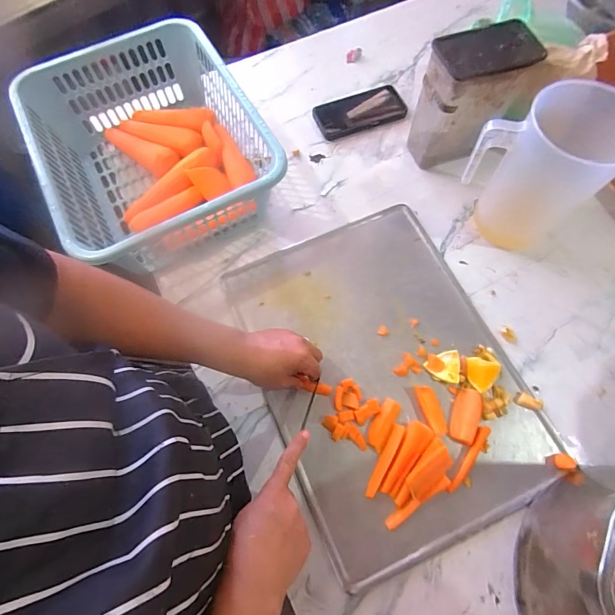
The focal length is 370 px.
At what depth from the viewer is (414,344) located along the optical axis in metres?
0.54

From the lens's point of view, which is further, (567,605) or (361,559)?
(361,559)

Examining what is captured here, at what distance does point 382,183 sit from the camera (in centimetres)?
64.6

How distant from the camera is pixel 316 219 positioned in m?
0.62

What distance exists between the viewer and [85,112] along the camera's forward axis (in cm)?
65.6

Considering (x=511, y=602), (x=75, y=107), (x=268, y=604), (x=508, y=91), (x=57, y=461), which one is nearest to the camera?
(x=57, y=461)

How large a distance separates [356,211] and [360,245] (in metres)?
0.07

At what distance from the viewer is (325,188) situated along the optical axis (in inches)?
25.54

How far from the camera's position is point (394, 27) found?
2.596 ft

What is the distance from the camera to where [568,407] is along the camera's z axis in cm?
48.6

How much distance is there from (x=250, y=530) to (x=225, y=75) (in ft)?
1.97

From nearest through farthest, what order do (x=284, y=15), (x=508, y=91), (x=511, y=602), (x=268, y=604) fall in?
(x=268, y=604)
(x=511, y=602)
(x=508, y=91)
(x=284, y=15)

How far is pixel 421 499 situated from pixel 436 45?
0.60 m

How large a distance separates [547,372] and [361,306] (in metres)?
0.27

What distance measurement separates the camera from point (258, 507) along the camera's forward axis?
367 millimetres

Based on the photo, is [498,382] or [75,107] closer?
[498,382]

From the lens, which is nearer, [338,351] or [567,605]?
[567,605]

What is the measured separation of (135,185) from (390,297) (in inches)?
18.91

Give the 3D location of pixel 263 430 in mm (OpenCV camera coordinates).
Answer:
(-60, 165, 501)

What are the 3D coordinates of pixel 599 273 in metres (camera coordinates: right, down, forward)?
(0.445, -0.051, 0.565)

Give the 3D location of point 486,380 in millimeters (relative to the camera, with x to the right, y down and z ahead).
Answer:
(241, 98, 498)

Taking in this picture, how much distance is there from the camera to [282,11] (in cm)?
152.7

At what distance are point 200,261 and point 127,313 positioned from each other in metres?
0.25
